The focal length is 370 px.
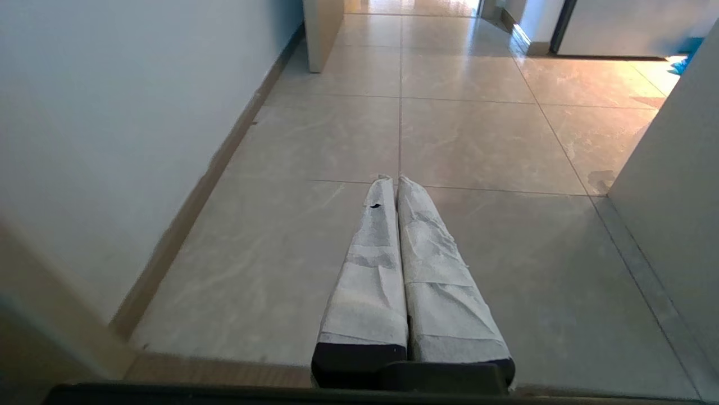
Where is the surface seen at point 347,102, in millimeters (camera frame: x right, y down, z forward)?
(-52, -469, 1619)

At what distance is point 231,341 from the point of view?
0.814 metres

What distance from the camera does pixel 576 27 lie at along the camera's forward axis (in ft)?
6.142

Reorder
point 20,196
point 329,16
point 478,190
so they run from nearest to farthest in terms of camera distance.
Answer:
point 20,196
point 478,190
point 329,16

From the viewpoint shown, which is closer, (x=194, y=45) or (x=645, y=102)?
(x=194, y=45)

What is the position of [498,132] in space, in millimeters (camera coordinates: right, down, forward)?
(554, -301, 1445)

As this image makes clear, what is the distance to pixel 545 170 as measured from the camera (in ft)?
4.172

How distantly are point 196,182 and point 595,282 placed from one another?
115.0cm

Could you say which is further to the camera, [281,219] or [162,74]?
[281,219]

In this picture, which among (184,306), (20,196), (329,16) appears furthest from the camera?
(329,16)

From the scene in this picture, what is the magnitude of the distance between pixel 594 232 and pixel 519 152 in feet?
1.353

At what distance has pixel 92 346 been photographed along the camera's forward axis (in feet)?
2.217

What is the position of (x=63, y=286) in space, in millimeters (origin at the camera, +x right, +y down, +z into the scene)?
(-497, 132, 610)

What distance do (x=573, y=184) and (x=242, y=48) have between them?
128.2 cm

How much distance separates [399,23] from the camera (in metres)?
2.400

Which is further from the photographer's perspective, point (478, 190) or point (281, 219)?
point (478, 190)

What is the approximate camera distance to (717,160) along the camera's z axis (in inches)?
31.10

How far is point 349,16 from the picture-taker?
8.256ft

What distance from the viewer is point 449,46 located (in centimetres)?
211.6

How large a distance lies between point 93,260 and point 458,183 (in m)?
1.013

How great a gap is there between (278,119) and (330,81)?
417mm

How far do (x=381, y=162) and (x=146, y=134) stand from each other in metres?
0.729

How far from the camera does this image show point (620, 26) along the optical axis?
1.861 m
